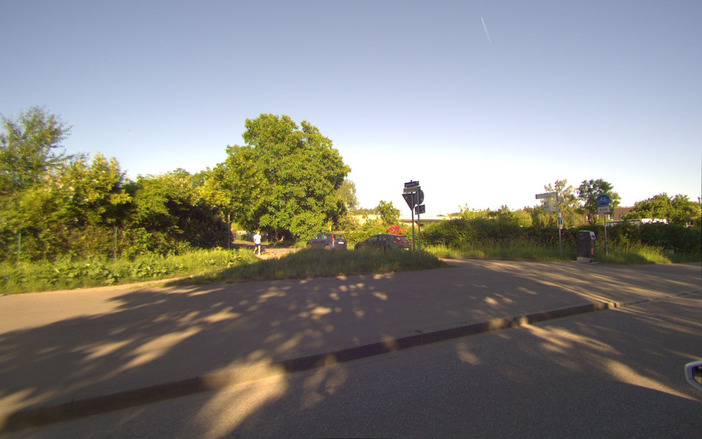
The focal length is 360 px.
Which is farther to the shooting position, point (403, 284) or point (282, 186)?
point (282, 186)

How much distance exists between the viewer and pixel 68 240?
36.4 ft

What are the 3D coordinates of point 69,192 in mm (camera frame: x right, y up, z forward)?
(-8441, 857, 10689)

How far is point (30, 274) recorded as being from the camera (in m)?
8.62

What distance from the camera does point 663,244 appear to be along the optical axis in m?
20.6

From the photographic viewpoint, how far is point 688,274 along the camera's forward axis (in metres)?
12.2

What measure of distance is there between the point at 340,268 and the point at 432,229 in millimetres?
16672

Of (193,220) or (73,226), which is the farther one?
(193,220)

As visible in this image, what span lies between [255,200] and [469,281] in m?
18.1

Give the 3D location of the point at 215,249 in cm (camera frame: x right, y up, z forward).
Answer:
(-566, -106, 1469)

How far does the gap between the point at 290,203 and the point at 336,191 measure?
598 centimetres

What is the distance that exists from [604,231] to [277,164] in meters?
27.2

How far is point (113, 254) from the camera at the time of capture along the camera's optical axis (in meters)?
11.4

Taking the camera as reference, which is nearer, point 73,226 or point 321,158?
point 73,226

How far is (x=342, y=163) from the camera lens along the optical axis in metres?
37.9

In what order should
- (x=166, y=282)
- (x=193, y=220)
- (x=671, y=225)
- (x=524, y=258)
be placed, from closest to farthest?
(x=166, y=282) → (x=524, y=258) → (x=193, y=220) → (x=671, y=225)

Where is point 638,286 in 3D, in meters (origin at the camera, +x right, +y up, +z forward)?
(7.56, -1.65, 9.54)

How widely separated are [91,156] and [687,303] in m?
16.1

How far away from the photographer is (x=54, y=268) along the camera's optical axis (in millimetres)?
8976

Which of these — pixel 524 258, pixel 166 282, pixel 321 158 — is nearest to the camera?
pixel 166 282

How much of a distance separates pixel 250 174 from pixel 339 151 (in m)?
15.1

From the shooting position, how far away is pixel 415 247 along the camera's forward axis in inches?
560

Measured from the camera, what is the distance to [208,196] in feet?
58.5
